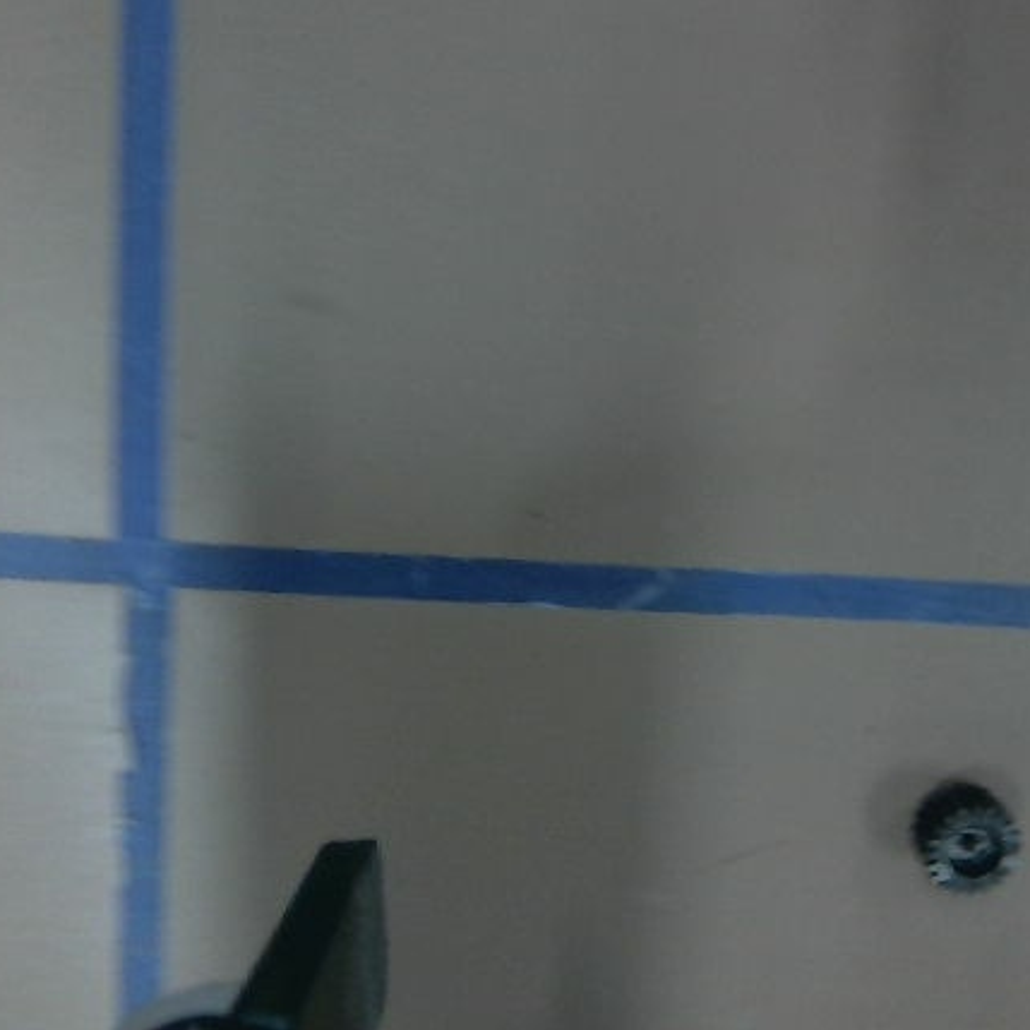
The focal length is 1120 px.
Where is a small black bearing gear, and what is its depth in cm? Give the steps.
Location: (966, 834)
Edges: (922, 857), (1008, 814)
Apparent span = √((1008 - 922)² + (857 - 814)²) = 96 px
True span ≈ 2.4 cm
Distance = focal length · true span / apparent span = 1120 · 2.4 / 96 = 28.0 cm
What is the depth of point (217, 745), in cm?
26.9
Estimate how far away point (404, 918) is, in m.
0.284
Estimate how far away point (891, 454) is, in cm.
26.0
